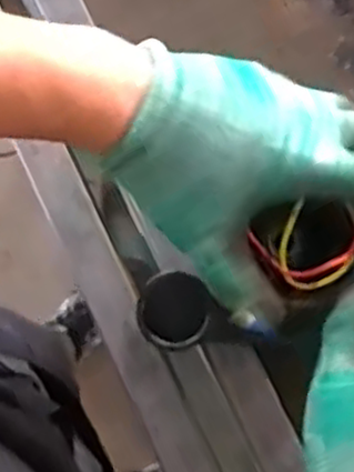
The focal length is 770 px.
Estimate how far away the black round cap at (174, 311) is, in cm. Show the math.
Opposite edges: (174, 270), (174, 351)
Physical size ≈ 5.7 cm
Size in pixels = 351 - 270 = 81 px
Depth = focal length × physical size / size in pixels = 770 × 5.7 / 81 = 54.2 cm
